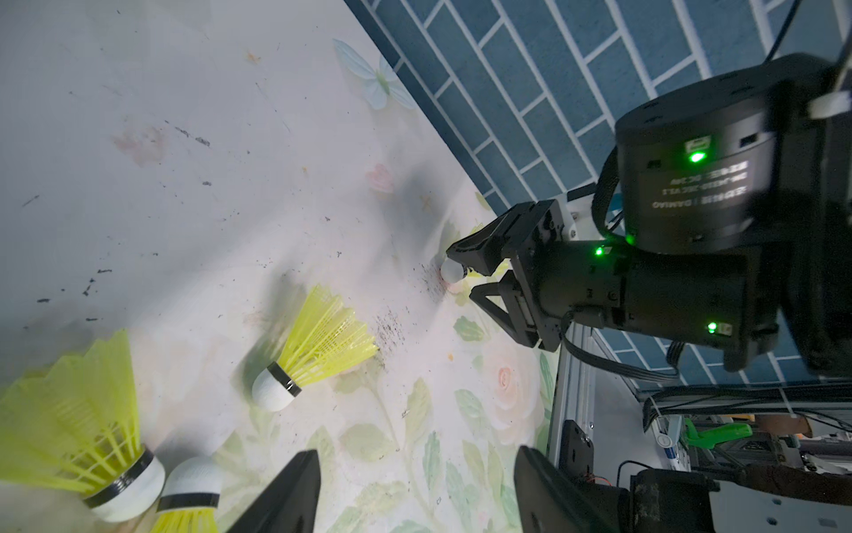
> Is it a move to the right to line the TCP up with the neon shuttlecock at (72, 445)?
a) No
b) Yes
a
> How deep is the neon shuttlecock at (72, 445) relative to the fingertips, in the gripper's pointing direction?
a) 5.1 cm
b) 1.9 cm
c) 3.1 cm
b
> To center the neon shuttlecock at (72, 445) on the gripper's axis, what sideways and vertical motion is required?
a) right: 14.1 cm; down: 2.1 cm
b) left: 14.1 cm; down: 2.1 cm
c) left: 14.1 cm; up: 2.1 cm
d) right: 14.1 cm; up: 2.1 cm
b
